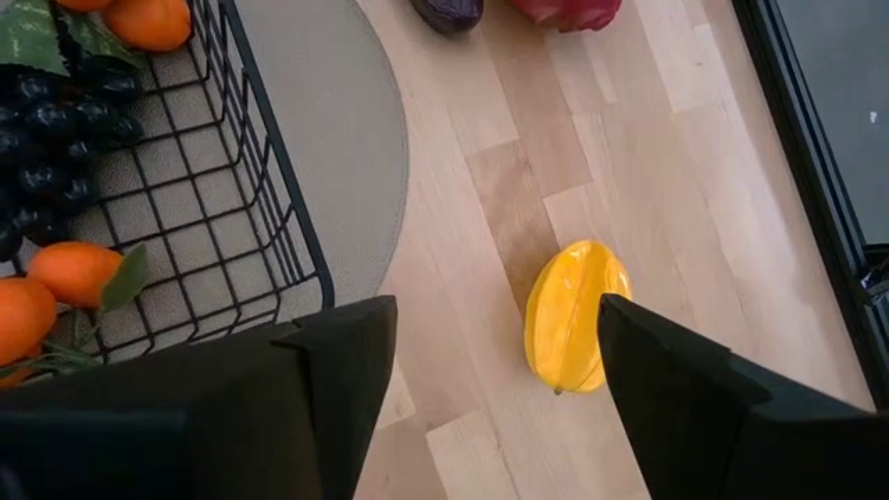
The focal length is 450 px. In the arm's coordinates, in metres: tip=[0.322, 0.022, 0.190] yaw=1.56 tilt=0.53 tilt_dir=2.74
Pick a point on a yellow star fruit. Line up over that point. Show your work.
Yellow star fruit: at (572, 317)
Going straight down, the gripper lands at: (392, 316)
Gap right in the picture ≈ 0.107 m
Gap up in the picture ≈ 0.000 m
Picture right, in the arm's axes = (cos(yaw), sin(yaw)) = (cos(1.56), sin(1.56)) = (0.011, 1.000)
Picture up, in the arm's axes = (-sin(yaw), cos(yaw)) = (-1.000, 0.011)
Move = gap right × picture right + gap up × picture up = 0.107 × (0.011, 1.000) + 0.000 × (-1.000, 0.011) = (0.001, 0.107) m
Target = tip + move = (0.322, 0.022) + (0.001, 0.107) = (0.323, 0.129) m
Distance to move = √(0.001² + 0.107²) = 0.107 m
Already lined up (within 0.02 m)? 0.107 ≥ 0.02, so no
